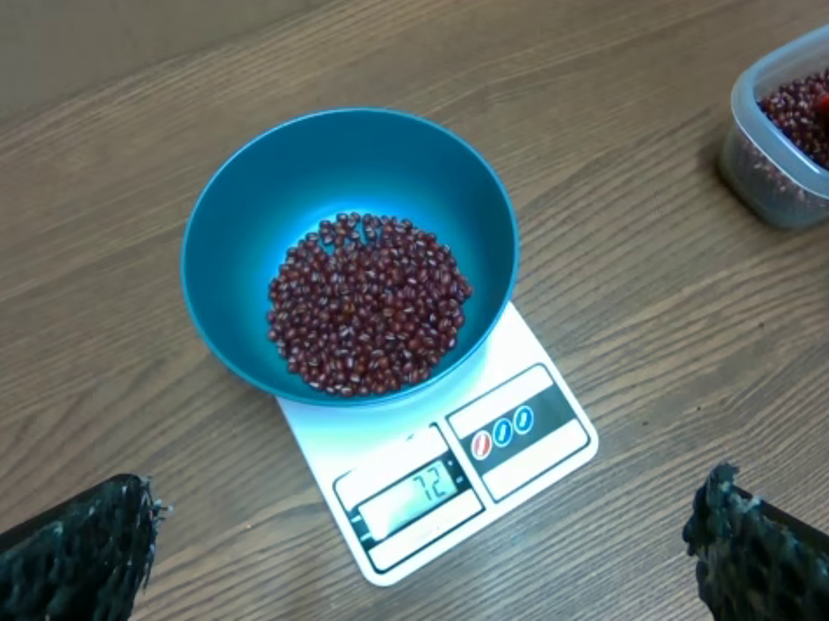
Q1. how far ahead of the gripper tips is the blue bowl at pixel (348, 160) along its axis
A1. 10.7 inches

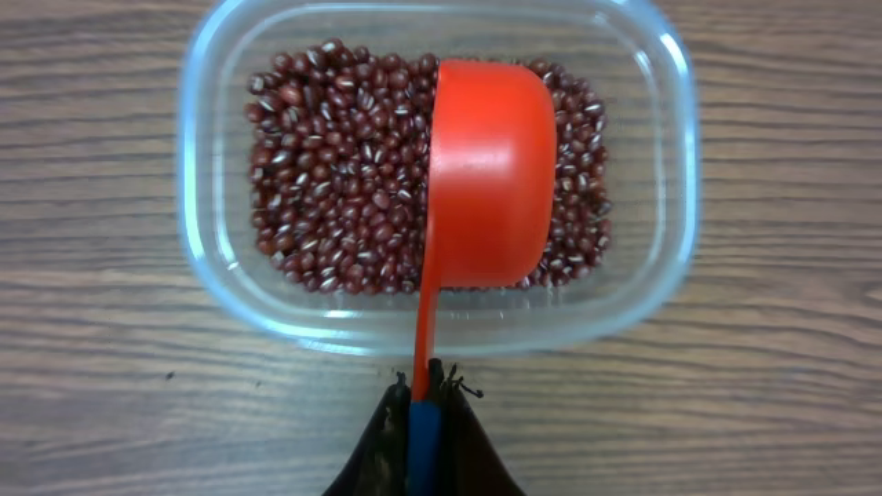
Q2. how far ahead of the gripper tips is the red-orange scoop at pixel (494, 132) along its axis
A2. 1.1 inches

